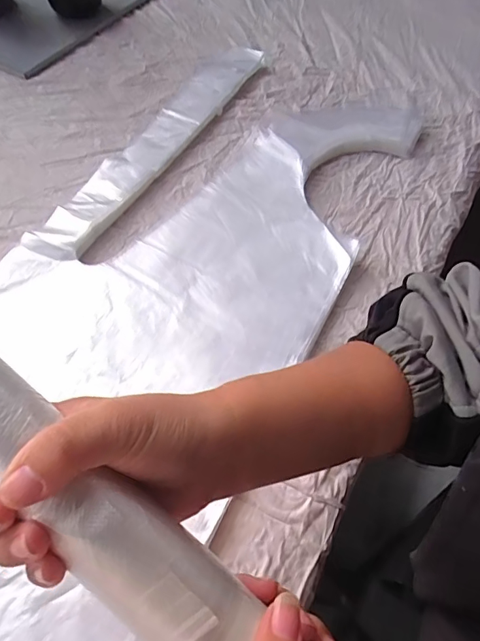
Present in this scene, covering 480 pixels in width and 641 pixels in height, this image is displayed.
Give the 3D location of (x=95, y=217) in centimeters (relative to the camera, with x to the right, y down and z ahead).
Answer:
(-15.3, -11.0, 48.1)

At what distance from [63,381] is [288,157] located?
0.354 metres

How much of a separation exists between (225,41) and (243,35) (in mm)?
34

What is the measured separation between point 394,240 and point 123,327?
30.6 centimetres

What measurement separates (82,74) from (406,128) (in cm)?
46.1

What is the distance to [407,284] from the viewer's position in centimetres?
30.3

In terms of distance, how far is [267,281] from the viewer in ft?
1.494

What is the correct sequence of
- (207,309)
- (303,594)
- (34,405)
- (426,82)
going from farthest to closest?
(426,82) → (207,309) → (303,594) → (34,405)

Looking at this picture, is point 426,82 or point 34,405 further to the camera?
point 426,82

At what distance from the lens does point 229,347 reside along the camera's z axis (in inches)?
16.31

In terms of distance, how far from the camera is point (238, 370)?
0.405 metres

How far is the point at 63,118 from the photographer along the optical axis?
0.601 meters

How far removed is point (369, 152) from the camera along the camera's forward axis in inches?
22.63

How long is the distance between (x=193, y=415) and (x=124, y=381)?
202 millimetres

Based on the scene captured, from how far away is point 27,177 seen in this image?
539mm

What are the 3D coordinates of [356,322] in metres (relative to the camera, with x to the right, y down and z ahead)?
(0.114, 0.002, 0.445)

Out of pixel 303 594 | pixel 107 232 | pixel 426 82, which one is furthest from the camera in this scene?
pixel 426 82

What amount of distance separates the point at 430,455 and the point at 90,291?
0.326 meters

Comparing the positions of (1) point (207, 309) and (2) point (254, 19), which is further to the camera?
(2) point (254, 19)

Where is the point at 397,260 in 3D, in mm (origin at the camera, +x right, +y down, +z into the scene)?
(170, -65, 489)

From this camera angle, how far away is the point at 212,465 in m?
0.212

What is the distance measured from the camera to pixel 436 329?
10.49 inches
